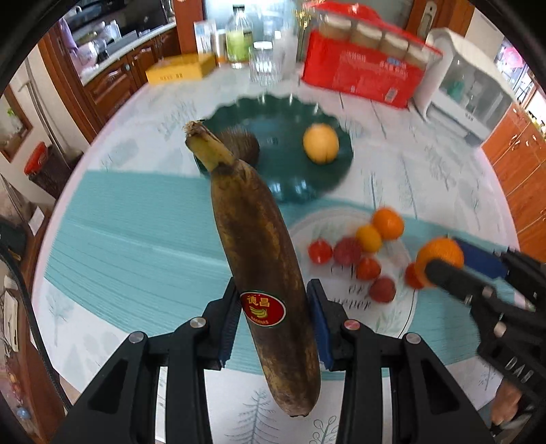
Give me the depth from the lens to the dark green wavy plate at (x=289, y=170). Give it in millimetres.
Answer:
roughly 282 millimetres
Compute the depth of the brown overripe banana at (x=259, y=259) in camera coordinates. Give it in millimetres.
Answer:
roughly 93 millimetres
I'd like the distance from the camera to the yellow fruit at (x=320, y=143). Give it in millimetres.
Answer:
roughly 260 millimetres
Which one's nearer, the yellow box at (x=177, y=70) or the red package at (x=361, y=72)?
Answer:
the red package
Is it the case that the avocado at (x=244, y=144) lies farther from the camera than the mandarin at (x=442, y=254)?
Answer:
yes
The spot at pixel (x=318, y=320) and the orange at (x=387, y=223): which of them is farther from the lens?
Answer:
the orange at (x=387, y=223)
